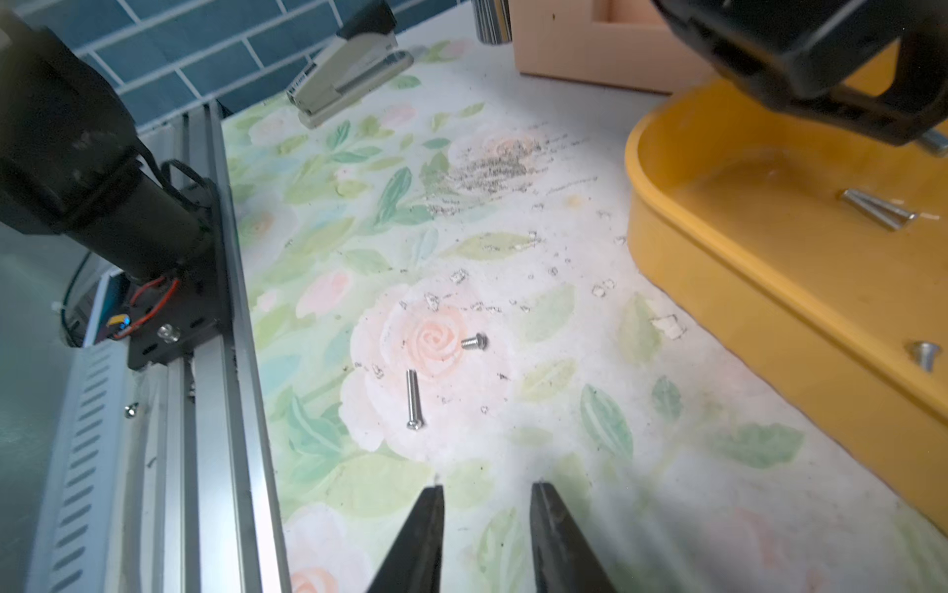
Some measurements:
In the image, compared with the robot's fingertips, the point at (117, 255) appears higher.
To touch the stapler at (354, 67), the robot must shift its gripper 146 millimetres to the left, 147 millimetres up and 391 millimetres forward.
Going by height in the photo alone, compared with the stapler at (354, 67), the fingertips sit lower.
